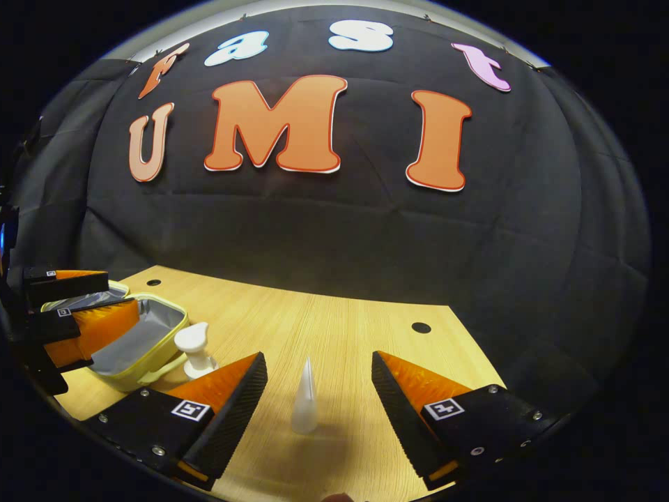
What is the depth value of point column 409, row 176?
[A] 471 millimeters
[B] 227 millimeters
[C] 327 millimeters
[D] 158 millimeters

A

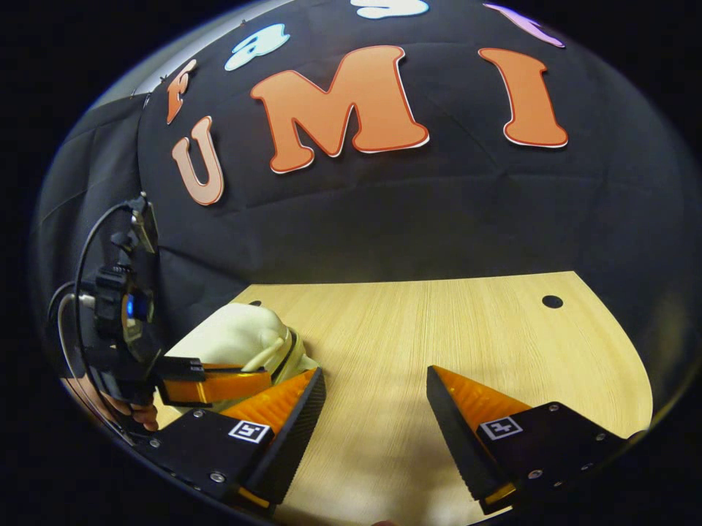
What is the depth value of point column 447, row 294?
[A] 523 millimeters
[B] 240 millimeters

A

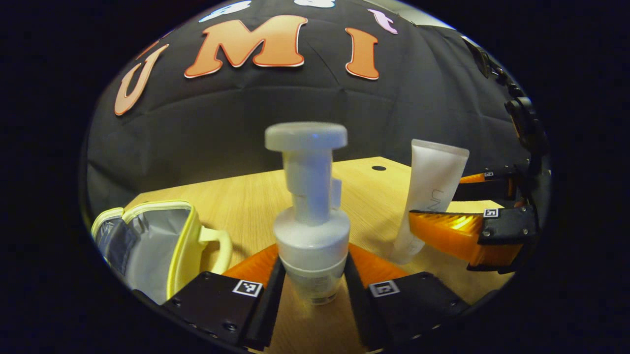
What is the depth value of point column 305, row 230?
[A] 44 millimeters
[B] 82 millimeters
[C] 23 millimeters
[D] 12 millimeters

B

